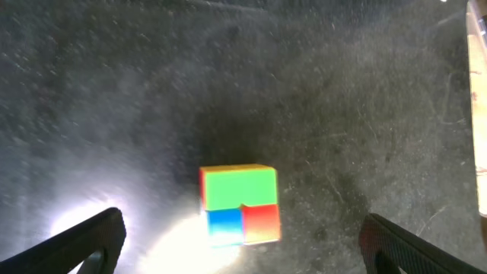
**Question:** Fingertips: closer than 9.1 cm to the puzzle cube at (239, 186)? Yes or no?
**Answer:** Yes

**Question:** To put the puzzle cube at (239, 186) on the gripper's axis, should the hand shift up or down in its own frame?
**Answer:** Down

